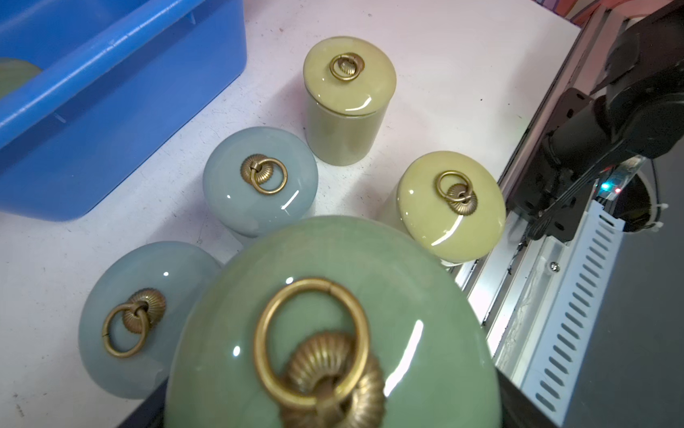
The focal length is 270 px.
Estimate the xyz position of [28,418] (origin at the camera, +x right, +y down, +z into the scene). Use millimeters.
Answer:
(-233, 141, 198)

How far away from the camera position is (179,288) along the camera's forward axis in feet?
0.50

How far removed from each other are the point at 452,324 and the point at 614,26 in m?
0.60

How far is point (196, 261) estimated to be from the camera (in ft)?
0.53

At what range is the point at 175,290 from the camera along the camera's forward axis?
0.15 m

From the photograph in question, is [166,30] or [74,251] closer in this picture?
[166,30]

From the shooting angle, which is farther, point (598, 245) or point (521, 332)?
point (598, 245)

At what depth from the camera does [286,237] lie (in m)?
0.07

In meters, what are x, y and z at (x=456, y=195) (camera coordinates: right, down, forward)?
(0.077, -0.012, 0.186)

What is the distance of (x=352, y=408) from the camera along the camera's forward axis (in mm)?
55

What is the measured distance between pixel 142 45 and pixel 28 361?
24.4 cm

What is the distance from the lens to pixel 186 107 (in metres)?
0.27

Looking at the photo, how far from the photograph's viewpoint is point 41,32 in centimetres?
29.8

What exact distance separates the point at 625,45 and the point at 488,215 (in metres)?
0.20

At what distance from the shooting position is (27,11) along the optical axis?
0.30m

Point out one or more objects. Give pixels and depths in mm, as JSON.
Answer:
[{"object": "green tea canister", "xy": [321, 301], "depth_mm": 63}]

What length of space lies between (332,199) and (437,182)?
119 millimetres
